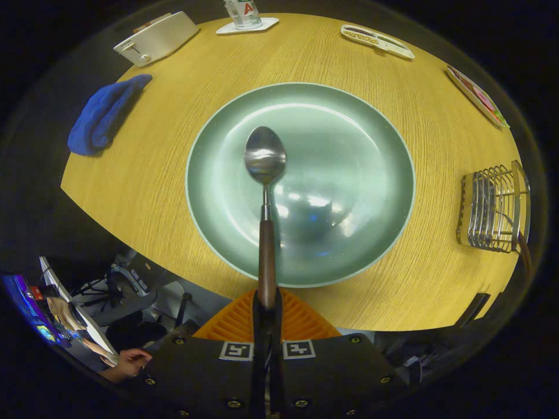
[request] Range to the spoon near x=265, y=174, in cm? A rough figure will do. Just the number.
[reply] 17
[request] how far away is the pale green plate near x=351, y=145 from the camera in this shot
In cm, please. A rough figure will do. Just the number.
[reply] 17
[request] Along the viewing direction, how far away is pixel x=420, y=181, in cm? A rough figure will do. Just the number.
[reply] 16
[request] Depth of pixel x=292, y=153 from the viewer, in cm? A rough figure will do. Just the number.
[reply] 18
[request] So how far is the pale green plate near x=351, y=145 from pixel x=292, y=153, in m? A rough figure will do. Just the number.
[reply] 0.06
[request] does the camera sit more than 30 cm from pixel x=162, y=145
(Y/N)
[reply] N
